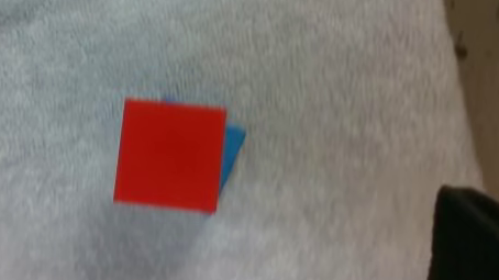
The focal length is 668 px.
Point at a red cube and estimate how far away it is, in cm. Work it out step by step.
Pixel: (171, 155)
Endpoints: (164, 207), (176, 103)
Size in pixels = sqrt((176 - 164)^2 + (207 - 103)^2) = 105 px
Real size: about 3.9 cm
Distance from the camera = focal length * real size / size in pixels = 668 * 3.9 / 105 = 24.8 cm
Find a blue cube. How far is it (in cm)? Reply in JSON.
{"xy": [232, 147], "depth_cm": 31.5}
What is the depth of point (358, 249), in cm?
32.0
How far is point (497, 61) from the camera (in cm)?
101.6
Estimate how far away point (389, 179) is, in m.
0.325
